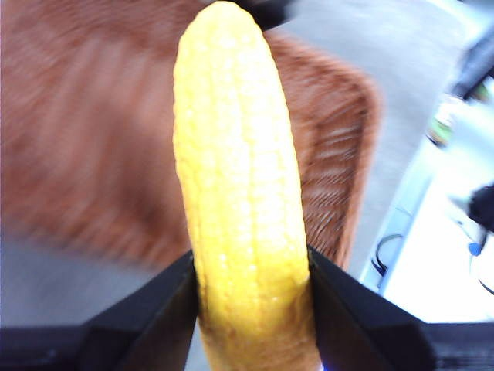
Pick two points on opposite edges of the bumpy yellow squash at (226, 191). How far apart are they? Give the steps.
True size: about 3.6 cm
Opposite edges: (183, 198), (300, 181)
Size in the image = sqrt((300 - 183)^2 + (198 - 181)^2) = 118 px
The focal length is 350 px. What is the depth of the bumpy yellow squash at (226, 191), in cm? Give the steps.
Depth = focal length * true size / size in the image = 350 * 3.6 / 118 = 10.7 cm
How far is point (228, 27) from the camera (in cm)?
10.0
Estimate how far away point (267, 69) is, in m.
0.10
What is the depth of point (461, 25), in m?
0.64
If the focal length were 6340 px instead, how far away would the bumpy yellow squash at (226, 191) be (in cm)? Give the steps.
Depth = focal length * true size / size in the image = 6340 * 3.6 / 118 = 193.4 cm
